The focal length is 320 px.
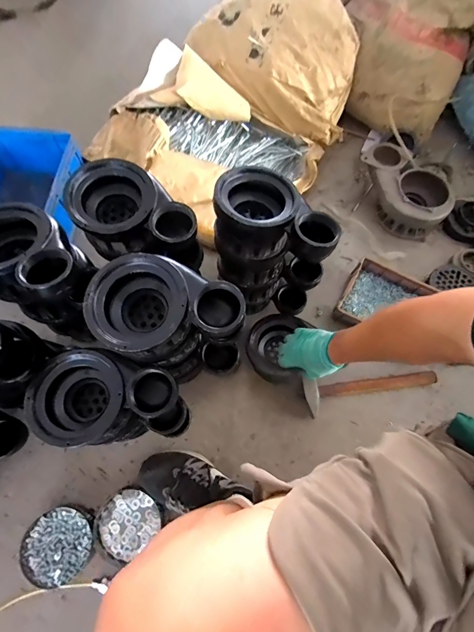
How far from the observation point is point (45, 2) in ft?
4.213

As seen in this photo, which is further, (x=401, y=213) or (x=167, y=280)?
(x=401, y=213)

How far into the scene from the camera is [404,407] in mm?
753

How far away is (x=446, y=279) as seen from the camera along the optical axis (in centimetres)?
83.7

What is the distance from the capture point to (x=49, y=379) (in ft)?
1.616

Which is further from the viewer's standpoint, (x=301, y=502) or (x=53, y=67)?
(x=53, y=67)

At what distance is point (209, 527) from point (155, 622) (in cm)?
8.3

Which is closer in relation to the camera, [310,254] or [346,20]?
[310,254]

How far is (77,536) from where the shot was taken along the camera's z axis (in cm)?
63.5

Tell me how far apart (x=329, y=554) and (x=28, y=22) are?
6.354 feet

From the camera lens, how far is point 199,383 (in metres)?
0.778

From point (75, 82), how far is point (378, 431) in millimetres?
1848

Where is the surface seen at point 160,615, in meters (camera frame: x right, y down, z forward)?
(-0.051, 0.201, 0.214)

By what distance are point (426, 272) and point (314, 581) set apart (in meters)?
0.861

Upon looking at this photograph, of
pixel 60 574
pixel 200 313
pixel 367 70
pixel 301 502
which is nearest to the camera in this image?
pixel 301 502

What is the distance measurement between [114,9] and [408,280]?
1.669 metres

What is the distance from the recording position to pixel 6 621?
585mm

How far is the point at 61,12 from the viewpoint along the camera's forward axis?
132.4 cm

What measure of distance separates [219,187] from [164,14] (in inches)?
57.37

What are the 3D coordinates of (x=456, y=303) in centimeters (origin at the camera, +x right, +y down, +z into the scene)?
(25.1, -1.5, 36.4)

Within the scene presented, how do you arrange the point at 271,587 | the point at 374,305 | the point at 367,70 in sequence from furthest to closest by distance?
the point at 367,70, the point at 374,305, the point at 271,587

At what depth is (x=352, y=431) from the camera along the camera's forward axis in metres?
0.732

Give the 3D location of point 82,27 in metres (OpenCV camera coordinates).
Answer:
(-0.668, -1.250, 1.381)
